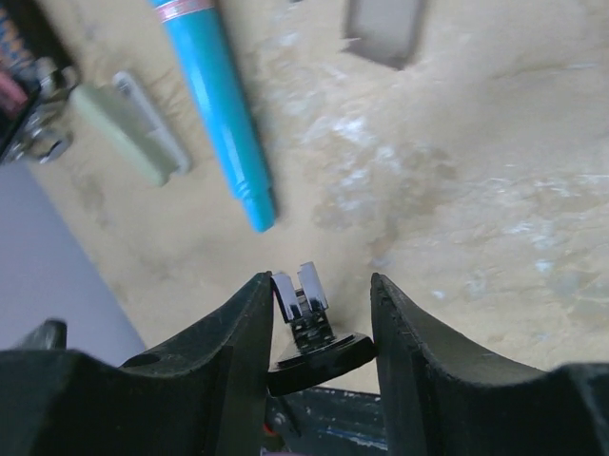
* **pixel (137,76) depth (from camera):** 38.4 cm
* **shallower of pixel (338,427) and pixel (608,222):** pixel (608,222)
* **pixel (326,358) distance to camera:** 11.8 cm
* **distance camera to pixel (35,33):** 41.0 cm
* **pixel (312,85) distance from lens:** 27.5 cm
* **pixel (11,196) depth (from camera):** 67.3 cm
